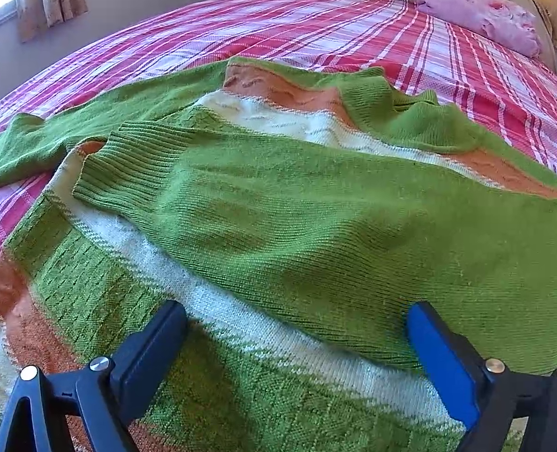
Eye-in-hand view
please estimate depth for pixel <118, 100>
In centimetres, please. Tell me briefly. The camera is separated from pixel <118, 100> by 24.3 centimetres.
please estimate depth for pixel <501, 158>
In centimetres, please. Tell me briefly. The camera is separated from pixel <501, 158> by 17.5 centimetres.
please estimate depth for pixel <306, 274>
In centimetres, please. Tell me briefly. The camera is separated from pixel <306, 274> by 10.4 centimetres.
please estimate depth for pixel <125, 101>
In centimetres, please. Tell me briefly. The camera is separated from pixel <125, 101> by 24.1 centimetres.
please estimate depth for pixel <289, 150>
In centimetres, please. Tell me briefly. The camera is separated from pixel <289, 150> by 16.1 centimetres.
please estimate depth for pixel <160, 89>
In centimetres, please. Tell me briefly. The camera is separated from pixel <160, 89> by 24.6 centimetres.
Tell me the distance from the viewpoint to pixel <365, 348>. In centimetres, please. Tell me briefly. Relative to the camera, pixel <365, 348> sits at a depth of 9.2 centimetres.
